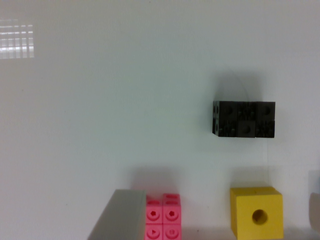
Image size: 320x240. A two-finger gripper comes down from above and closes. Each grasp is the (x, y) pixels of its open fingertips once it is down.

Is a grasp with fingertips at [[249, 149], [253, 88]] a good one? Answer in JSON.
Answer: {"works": true}

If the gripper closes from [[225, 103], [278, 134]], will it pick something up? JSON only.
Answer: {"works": false, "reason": "finger_hits_object"}

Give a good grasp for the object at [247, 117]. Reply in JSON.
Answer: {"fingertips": [[239, 145], [240, 91]]}

